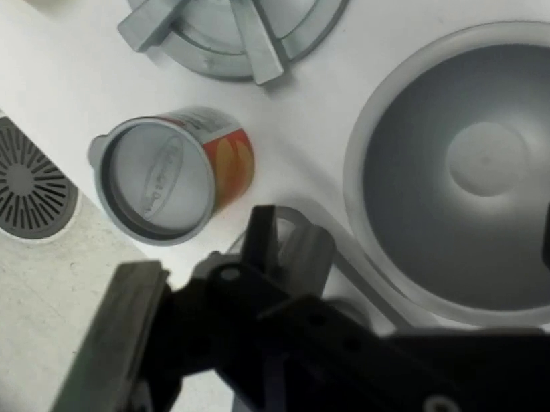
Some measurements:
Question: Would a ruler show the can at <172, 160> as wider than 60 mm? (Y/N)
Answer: Y

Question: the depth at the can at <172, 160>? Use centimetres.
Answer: It's 25.0 cm away.

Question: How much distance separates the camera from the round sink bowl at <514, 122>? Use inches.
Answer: The camera is 11.0 in from the round sink bowl at <514, 122>.

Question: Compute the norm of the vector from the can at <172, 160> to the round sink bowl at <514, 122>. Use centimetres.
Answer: Roughly 18.9 cm in a straight line.

